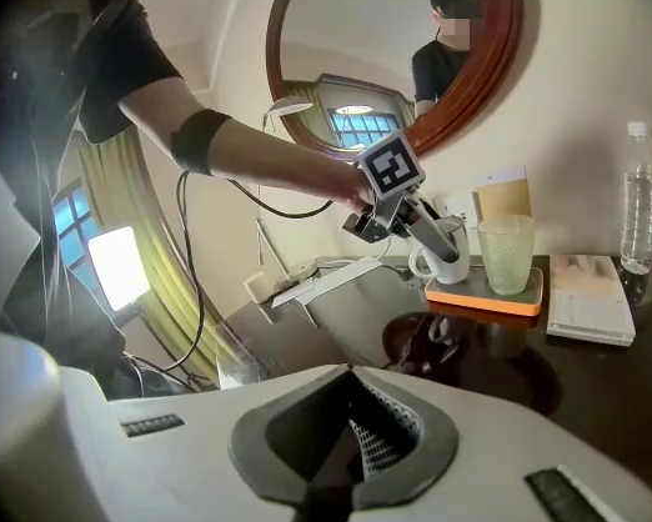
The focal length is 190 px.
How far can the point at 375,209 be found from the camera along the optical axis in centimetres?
23.6

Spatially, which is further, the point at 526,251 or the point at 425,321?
the point at 425,321

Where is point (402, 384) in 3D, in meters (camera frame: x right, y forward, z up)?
(0.039, 0.083, -0.066)

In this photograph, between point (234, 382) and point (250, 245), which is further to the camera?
point (250, 245)

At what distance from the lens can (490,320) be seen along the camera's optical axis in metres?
0.19

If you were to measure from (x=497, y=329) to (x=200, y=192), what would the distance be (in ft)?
5.12

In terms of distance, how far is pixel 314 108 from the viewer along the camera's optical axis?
52.5cm

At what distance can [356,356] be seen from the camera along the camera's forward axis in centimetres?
26.3

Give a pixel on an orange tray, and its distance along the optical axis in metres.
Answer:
(513, 302), 0.174 metres

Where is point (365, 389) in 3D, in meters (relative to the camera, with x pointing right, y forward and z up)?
(0.020, 0.088, -0.069)

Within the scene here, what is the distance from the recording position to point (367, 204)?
10.58 inches

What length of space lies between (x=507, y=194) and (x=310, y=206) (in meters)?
0.71

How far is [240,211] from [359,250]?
1005 millimetres

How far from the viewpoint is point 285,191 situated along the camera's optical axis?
941 millimetres

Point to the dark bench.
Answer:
(647, 382)

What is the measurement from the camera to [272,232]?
1.36 metres

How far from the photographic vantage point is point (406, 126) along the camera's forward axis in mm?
342

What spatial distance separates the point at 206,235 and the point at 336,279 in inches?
41.49

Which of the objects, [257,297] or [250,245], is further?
[250,245]
